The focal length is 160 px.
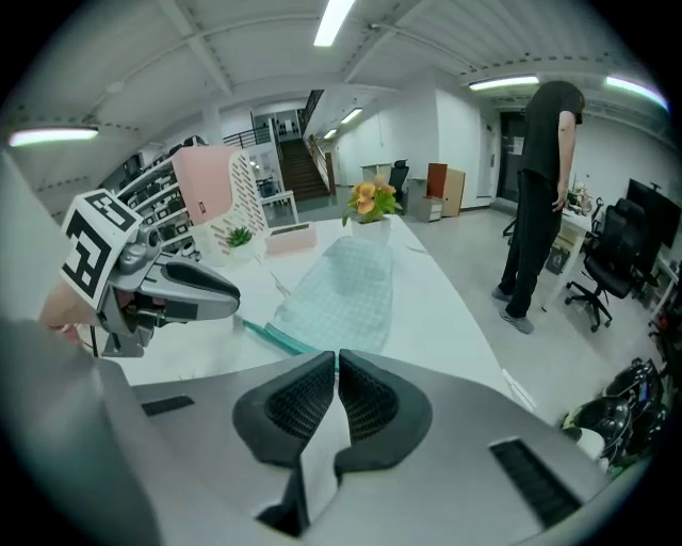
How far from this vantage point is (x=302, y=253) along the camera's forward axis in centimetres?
39.0

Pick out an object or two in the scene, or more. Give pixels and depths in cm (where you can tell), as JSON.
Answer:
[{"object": "person", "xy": [544, 192]}, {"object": "pouch", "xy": [346, 287], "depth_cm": 20.5}]

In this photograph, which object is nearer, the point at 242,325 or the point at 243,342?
the point at 243,342

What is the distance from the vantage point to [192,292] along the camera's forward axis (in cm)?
12.1

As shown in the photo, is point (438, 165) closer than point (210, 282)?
No

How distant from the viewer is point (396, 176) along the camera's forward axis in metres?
2.776

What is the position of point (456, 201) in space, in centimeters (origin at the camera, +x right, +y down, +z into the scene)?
(224.1, -131.5, 252.4)

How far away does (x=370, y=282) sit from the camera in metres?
0.204

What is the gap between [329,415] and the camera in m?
0.111

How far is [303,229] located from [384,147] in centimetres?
425.4

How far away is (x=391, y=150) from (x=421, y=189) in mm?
1405

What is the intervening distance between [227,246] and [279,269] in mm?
210

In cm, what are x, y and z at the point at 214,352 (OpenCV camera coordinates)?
(-16.9, 11.2, 17.3)

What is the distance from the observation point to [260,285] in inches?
11.71

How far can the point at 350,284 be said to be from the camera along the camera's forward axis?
0.207 metres

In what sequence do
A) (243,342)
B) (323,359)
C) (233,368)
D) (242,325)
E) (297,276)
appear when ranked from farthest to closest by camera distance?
(297,276), (242,325), (243,342), (233,368), (323,359)

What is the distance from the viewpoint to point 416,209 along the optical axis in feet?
9.272

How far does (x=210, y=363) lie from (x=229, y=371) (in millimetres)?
39
